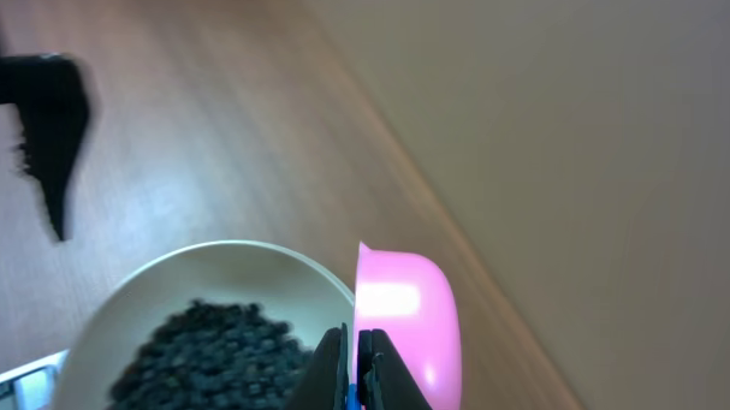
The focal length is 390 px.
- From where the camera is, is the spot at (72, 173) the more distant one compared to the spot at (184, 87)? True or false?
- False.
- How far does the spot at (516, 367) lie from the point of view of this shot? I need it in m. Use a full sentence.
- The camera is separated from the spot at (516, 367) by 0.407 meters.
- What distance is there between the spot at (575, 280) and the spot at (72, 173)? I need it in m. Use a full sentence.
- The spot at (72, 173) lies at a distance from the spot at (575, 280) of about 0.422 meters.
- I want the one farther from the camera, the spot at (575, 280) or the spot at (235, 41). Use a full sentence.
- From the camera's viewpoint, the farther of the spot at (575, 280) and the spot at (235, 41) is the spot at (235, 41).
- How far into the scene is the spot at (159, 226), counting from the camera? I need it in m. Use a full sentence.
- The camera is separated from the spot at (159, 226) by 0.336 meters.
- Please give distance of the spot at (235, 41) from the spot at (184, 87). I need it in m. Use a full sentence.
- A string stretched from the spot at (235, 41) to the spot at (184, 87) would measure 0.127 meters.
